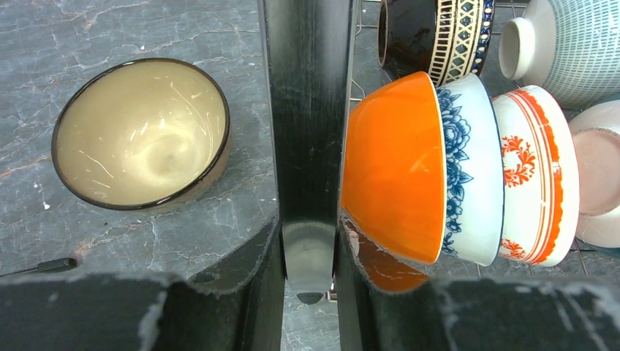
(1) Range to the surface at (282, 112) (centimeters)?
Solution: Close to 8.2 cm.
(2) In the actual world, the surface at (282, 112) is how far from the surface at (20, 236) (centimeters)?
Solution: I'd say 31.4 cm.
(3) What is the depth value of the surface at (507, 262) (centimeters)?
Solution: Somewhere near 26.9 cm.
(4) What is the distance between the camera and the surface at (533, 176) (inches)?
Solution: I'd estimate 6.1 in.
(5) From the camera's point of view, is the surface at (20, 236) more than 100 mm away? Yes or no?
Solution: yes
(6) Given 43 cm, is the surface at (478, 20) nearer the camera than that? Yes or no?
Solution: yes
